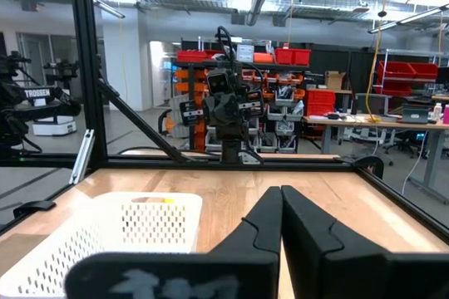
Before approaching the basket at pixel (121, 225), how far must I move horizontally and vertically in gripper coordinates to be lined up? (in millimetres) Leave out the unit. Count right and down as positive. -208, 191
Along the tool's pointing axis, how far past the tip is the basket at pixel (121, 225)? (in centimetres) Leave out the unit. 24
